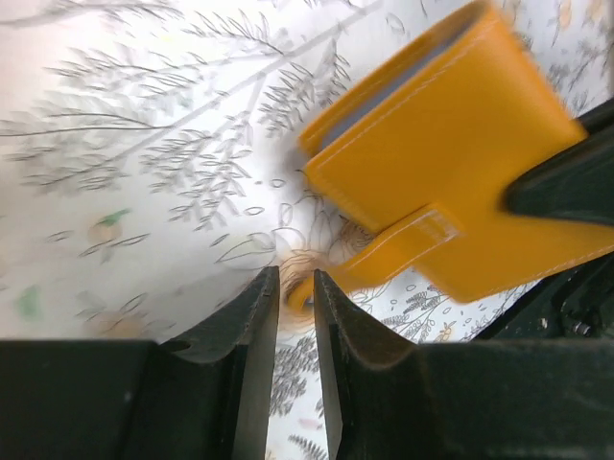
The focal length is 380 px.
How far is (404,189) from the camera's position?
133 millimetres

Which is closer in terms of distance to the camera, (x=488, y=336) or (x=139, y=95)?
(x=139, y=95)

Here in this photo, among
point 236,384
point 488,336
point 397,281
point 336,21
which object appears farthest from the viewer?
point 488,336

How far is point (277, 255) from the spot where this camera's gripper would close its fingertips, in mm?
24

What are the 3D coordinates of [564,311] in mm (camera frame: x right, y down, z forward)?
(201, 60, 282)

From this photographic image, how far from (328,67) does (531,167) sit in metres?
0.089

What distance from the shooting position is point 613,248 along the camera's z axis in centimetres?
14.0

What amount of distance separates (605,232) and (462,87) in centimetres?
8.2

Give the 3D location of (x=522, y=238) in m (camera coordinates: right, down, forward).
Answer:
(0.085, 0.002, 0.142)

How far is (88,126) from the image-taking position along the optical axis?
127 mm

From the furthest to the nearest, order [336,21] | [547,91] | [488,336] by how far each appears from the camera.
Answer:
[488,336] > [336,21] > [547,91]

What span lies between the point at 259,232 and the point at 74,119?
8.0cm

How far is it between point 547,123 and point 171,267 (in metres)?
0.141

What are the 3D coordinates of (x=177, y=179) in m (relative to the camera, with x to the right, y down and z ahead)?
(-0.047, -0.021, 0.144)

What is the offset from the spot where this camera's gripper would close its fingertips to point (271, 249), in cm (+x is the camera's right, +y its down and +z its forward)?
(-1.1, -1.1, 1.9)

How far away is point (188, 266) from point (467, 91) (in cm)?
11.8

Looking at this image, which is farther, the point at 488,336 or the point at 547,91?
the point at 488,336

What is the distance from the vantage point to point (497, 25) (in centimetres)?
9.7

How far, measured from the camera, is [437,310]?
22.6 centimetres

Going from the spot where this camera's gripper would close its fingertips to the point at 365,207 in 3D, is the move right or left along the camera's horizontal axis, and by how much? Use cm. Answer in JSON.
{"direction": "right", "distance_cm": 2.6}

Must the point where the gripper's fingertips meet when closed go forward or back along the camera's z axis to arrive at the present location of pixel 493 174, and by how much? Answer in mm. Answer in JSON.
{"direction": "back", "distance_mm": 23}

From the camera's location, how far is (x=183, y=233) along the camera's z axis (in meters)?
0.150

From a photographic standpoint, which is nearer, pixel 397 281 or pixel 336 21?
pixel 336 21

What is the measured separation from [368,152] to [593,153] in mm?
68

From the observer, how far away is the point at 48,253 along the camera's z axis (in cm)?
13.1

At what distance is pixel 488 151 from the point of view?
12.0 centimetres

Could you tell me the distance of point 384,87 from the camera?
120 millimetres
